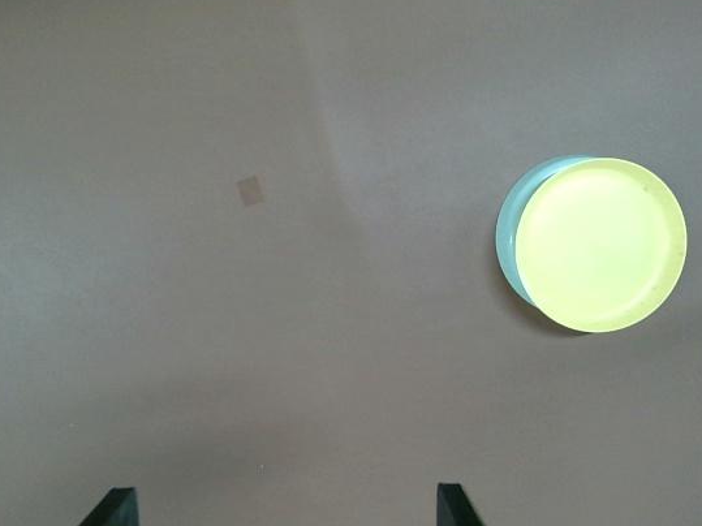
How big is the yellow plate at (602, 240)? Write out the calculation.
Physical span ≈ 18.3 cm
Edges: (601, 159), (601, 331)
Span in pixels = 331 - 159 = 172 px
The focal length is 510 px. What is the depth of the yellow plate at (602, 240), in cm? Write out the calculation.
Depth = focal length * physical span / span in pixels = 510 * 18.3 / 172 = 54.3 cm
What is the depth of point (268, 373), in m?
0.581
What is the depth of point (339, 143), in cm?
56.0
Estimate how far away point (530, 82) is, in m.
0.554
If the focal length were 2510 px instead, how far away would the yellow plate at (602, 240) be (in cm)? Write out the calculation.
Depth = focal length * physical span / span in pixels = 2510 * 18.3 / 172 = 267.1 cm
